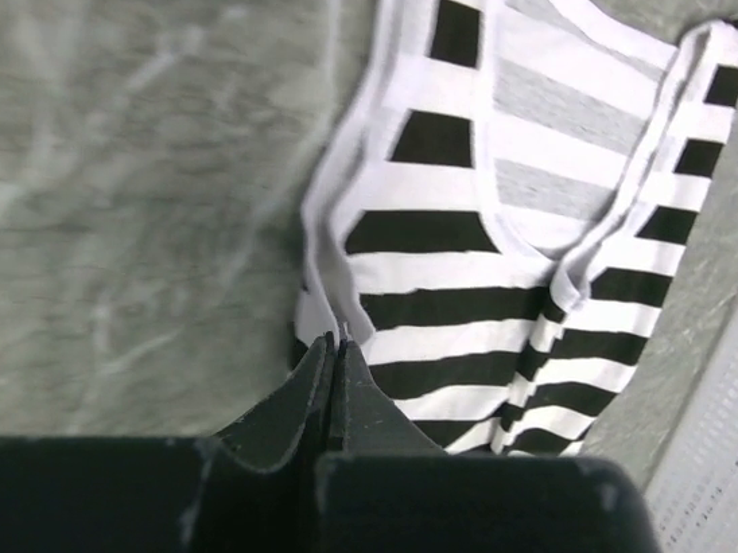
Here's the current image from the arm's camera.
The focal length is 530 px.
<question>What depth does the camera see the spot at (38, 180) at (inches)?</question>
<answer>Roughly 5.7 in.</answer>
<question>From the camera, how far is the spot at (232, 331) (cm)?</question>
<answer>Looks like 19.8 cm.</answer>
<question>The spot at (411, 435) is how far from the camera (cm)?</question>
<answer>Maybe 8.2 cm.</answer>
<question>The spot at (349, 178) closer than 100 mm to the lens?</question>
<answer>no</answer>
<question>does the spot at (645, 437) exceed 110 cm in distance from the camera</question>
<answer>no</answer>
